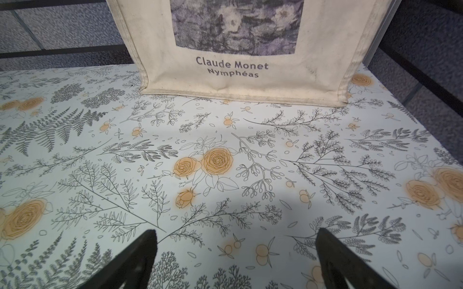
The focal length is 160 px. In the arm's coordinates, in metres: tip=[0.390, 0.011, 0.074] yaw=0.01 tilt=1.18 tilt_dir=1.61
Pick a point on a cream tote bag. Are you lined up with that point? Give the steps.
Cream tote bag: pixel (250, 74)
Going straight down, the gripper lands at: (239, 258)
Error right in the image ~ 0.023 m
Error up in the image ~ 0.225 m
Image right, in the arm's axes = (cos(yaw), sin(yaw)) = (cos(0.01), sin(0.01)) = (1.000, 0.010)
Image up, in the arm's axes = (-sin(yaw), cos(yaw)) = (-0.010, 1.000)
Move = error right * image right + error up * image up = 0.023 * (1.000, 0.010) + 0.225 * (-0.010, 1.000) = (0.021, 0.225) m
New position = tip + move = (0.390, 0.011) + (0.021, 0.225) = (0.411, 0.236) m
Length of the move = sqrt(0.021**2 + 0.225**2) = 0.226 m
Lined up (within 0.02 m)? 0.226 >= 0.02, so no
